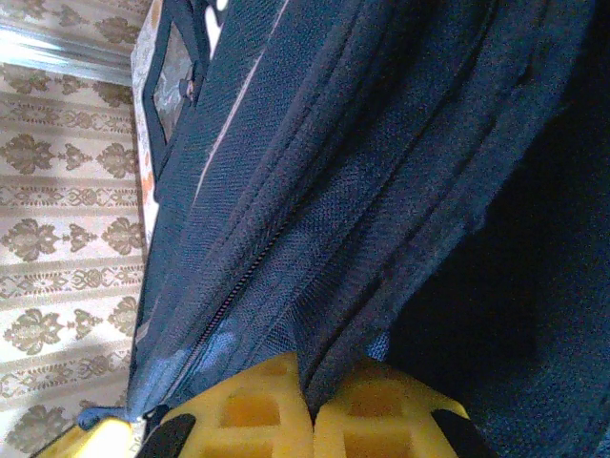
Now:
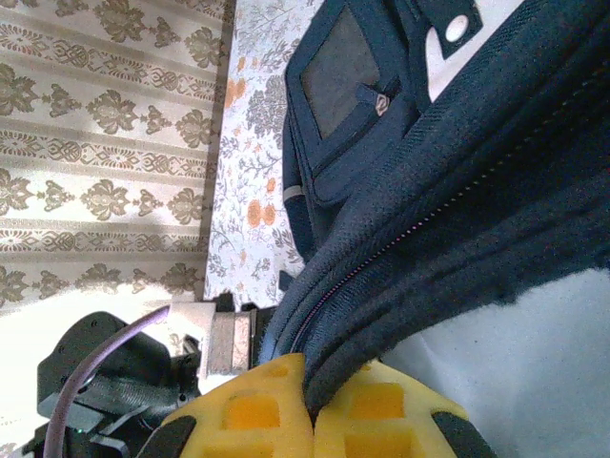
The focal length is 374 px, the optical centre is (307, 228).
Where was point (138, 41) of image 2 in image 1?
[48, 169]
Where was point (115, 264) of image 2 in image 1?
[56, 402]
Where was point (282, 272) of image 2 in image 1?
hidden
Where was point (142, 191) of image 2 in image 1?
[76, 311]
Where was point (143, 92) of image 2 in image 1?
[61, 213]
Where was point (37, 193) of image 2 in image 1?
out of view
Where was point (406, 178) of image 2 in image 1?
moved
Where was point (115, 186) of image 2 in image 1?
[44, 313]
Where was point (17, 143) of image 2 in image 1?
out of view
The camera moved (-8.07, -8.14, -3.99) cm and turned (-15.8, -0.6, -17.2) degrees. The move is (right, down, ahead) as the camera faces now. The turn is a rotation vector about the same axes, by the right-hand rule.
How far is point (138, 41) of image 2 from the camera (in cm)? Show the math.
In image 1: (48, 169)
Lens distortion: small
Corrected for the turn = (48, 169) rotated by (15.8, 0.6, 17.2) degrees = (72, -28)
Shift in y = -28 − 41 = -69 px
Pixels from centre = -28 − 228 = -256 px
Depth = (focal length × move down − pixels from centre × move ahead) ÷ shift = (374 × (-8.14) − (-256) × (-3.99)) ÷ (-69) = (-3044.36 − 1021.44) ÷ (-69) = -4065.8 ÷ (-69) = 58.9 cm
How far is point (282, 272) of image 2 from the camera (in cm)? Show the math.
In image 1: hidden, so can't triangulate
Estimated depth ≈ 46.3 cm
